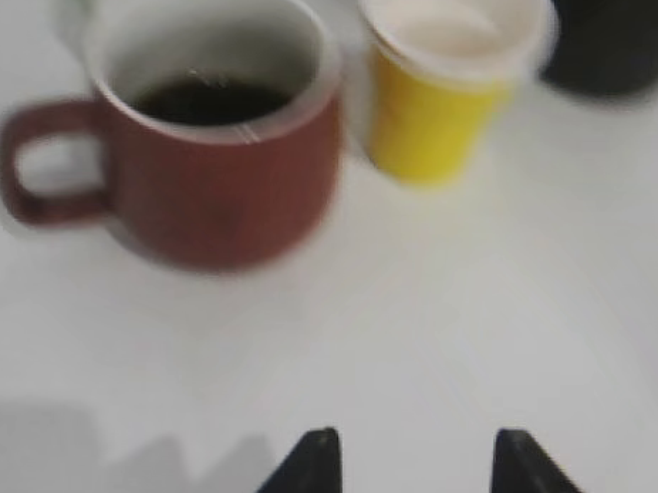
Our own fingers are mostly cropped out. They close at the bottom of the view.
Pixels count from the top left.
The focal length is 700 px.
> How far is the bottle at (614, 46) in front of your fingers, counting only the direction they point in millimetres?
206
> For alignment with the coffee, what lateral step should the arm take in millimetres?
left by 76
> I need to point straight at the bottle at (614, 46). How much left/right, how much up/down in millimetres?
right by 84 / up by 64
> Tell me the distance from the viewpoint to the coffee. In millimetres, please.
246
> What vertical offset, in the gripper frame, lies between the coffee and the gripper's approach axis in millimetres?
up by 48
